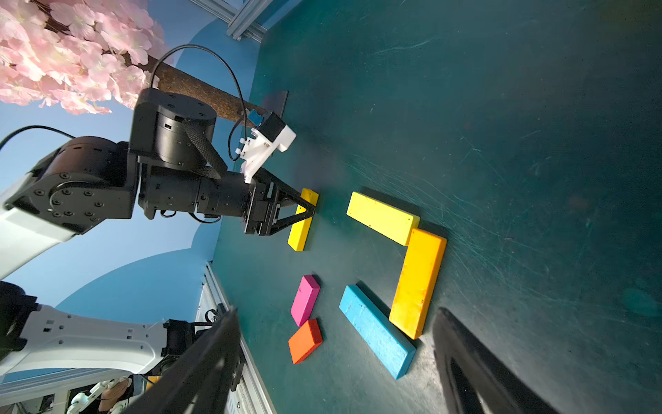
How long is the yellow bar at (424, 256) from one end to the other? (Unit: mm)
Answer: ~89 millimetres
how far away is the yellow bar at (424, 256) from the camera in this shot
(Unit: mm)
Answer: ~210 millimetres
